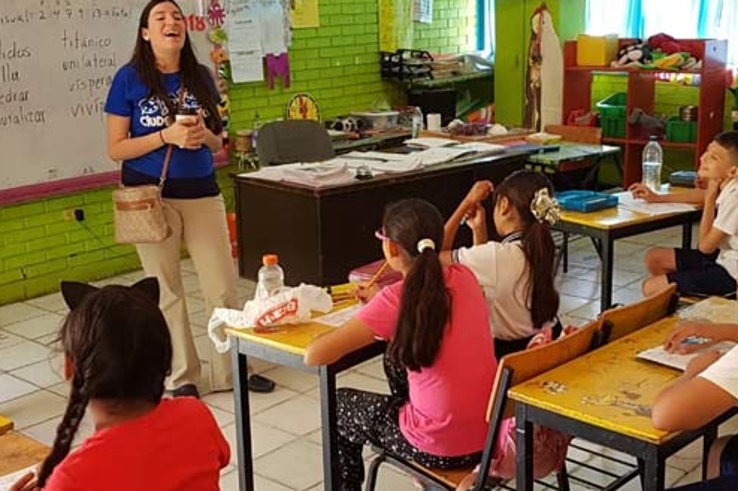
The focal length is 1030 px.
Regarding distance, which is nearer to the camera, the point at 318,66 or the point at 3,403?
the point at 3,403

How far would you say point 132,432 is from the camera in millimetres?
1776

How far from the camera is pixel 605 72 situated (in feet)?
27.3

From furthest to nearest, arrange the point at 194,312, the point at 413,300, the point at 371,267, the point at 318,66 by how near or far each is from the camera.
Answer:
the point at 318,66
the point at 194,312
the point at 371,267
the point at 413,300

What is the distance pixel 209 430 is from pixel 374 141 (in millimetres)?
5420

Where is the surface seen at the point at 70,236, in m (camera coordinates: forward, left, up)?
(6.28, 1.83, 0.06)

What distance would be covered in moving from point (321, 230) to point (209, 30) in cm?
203

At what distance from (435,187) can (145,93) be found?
2.42 metres

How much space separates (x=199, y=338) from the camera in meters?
5.26

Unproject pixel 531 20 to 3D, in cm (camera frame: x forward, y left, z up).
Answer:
(844, -133, 186)

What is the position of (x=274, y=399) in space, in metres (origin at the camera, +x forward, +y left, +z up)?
(4.43, 0.41, -0.66)

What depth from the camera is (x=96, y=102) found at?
20.4 ft

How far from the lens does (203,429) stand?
1.86m

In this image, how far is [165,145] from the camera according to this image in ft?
13.5

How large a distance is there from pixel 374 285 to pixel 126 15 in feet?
12.1

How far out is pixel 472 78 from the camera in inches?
349

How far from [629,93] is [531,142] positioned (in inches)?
84.9

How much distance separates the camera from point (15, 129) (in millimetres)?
5796

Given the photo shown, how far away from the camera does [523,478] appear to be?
2440 millimetres

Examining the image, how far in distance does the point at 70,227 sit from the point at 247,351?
3638mm

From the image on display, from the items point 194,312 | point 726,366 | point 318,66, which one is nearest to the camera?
point 726,366

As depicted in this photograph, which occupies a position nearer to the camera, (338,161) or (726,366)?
(726,366)

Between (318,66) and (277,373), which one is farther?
(318,66)
